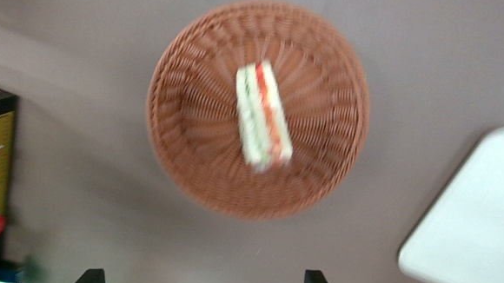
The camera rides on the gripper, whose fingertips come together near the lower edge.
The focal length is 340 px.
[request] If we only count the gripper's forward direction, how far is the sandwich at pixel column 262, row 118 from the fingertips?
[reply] 25.8 cm
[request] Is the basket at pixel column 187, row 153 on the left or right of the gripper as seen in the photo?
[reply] Left
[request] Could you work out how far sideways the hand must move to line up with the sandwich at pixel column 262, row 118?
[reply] Right by 5.0 cm
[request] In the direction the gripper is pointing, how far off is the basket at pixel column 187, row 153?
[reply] 35.2 cm
